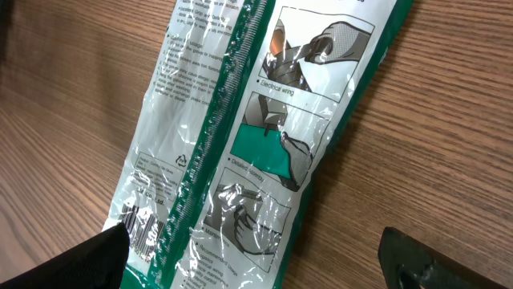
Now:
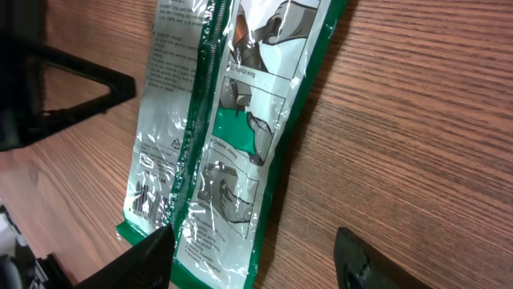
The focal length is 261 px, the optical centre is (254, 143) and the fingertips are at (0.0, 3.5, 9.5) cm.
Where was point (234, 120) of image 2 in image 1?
[262, 139]
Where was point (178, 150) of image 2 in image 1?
[183, 168]
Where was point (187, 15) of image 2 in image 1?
[213, 22]
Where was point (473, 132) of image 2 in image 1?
out of view
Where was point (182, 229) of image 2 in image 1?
[180, 261]
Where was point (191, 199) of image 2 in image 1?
[196, 225]
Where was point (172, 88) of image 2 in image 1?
[184, 98]
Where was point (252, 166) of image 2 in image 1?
[285, 191]
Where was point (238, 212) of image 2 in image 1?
[260, 242]
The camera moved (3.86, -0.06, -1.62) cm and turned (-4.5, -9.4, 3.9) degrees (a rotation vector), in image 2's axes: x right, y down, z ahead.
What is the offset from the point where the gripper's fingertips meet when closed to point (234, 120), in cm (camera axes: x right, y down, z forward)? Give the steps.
In image 1: (262, 139)
Lens distortion: small
Corrected for the turn = (262, 139) rotated by (4.5, 9.4, -3.9) degrees = (305, 116)
Parallax in x = 305 - 234 = 71 px
Pixels from centre = 305 - 254 = 51 px
Depth = (focal length × move right - pixels from centre × move ahead) / parallax = (261 × 3.86 - 51 × (-1.62)) / 71 = (1007.46 - (-82.62)) / 71 = 1090.08 / 71 = 15.4 cm
Right of the camera = (x - centre x) × depth / focal length = (234 - 254) × 15.4 / 261 = -1.2 cm
Down from the camera = (y - centre y) × depth / focal length = (120 - 143) × 15.4 / 261 = -1.4 cm
From the fingertips = (right, down, depth) - fingertips = (-1.2, -1.4, 15.4) - (0.0, 3.5, 9.5) = (-1.2, -4.9, 5.9) cm
Between the fingers? no
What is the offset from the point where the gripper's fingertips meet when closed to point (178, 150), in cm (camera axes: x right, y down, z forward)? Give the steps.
In image 1: (183, 168)
Lens distortion: small
Corrected for the turn = (183, 168) rotated by (4.5, 9.4, -3.9) degrees = (229, 150)
Parallax in x = 229 - 178 = 51 px
Pixels from centre = 229 - 254 = -25 px
Depth = (focal length × move right - pixels from centre × move ahead) / parallax = (261 × 3.86 - (-25) × (-1.62)) / 51 = (1007.46 - 40.5) / 51 = 966.96 / 51 = 19.0 cm
Right of the camera = (x - centre x) × depth / focal length = (178 - 254) × 19.0 / 261 = -5.5 cm
Down from the camera = (y - centre y) × depth / focal length = (150 - 143) × 19.0 / 261 = 0.5 cm
From the fingertips = (right, down, depth) - fingertips = (-5.5, 0.5, 19.0) - (0.0, 3.5, 9.5) = (-5.5, -3.0, 9.5) cm
Between the fingers? no
